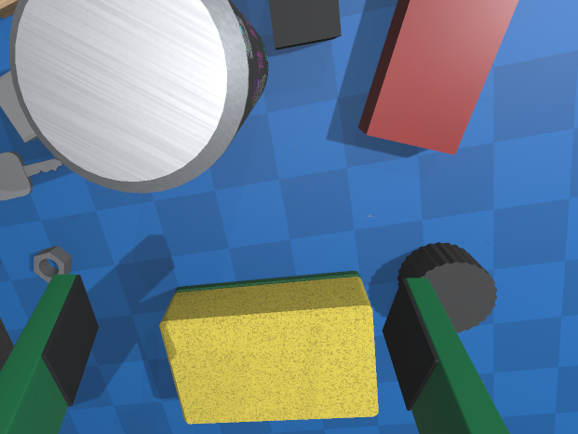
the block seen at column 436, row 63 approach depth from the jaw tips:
11.1 cm.
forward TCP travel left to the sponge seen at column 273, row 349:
5.5 cm.
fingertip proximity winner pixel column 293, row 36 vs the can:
The can.
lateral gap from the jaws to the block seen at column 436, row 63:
Right: 8.6 cm.
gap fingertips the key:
19.3 cm.
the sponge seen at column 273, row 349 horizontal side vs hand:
Right.
